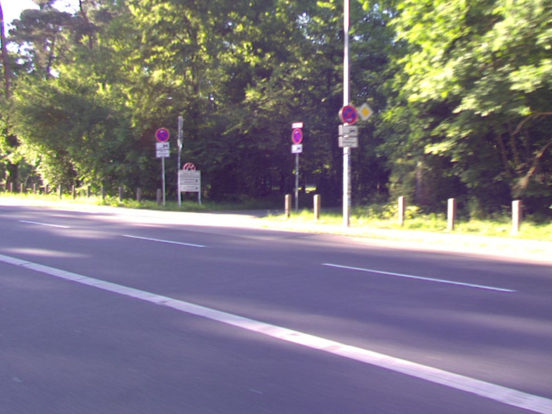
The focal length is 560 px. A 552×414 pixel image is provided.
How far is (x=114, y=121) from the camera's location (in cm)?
3137

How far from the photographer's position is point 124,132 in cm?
2911

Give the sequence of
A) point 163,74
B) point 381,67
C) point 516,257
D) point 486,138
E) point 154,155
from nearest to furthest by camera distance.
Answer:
1. point 516,257
2. point 486,138
3. point 381,67
4. point 154,155
5. point 163,74

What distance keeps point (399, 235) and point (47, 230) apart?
8830 mm

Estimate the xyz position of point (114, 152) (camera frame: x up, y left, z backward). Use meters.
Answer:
(2.94, 8.63, -30.74)

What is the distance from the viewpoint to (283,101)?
93.0ft

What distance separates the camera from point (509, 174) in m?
16.9

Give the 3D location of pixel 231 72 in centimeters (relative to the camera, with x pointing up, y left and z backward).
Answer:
(773, 261, -3276)

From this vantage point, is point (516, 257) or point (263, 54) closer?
point (516, 257)

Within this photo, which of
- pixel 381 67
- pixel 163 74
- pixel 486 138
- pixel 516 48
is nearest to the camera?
pixel 516 48

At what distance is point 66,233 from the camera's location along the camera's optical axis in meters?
14.0

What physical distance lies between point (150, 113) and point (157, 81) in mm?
1552

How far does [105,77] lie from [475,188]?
29.5 metres

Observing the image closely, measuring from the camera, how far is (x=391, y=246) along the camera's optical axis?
1074 centimetres

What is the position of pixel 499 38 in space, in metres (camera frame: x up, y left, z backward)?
(3.50, -4.80, -11.35)

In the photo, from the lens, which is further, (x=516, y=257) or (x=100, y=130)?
(x=100, y=130)

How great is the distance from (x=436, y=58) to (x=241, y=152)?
14.0 metres

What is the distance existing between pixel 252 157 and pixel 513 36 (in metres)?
16.1

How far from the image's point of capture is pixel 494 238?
1336cm

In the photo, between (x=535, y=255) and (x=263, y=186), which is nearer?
(x=535, y=255)

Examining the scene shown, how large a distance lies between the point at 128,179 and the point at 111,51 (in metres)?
20.6

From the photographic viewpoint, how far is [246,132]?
2512 centimetres

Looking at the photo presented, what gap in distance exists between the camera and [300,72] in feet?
92.1
